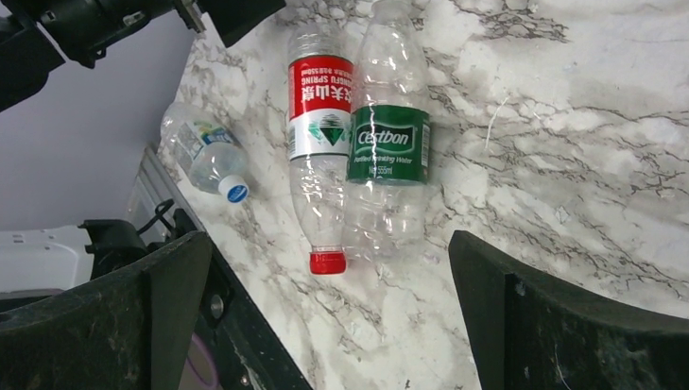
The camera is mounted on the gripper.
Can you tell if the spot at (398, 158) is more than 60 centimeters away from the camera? no
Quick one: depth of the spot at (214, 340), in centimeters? Close to 54.0 centimeters.
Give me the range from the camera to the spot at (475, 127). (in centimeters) 31.2 centimeters from the camera.
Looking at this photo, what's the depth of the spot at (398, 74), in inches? 12.0 inches, roughly.
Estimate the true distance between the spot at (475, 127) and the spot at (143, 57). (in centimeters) roughly 58.4 centimeters
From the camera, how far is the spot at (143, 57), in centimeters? 66.4 centimeters.
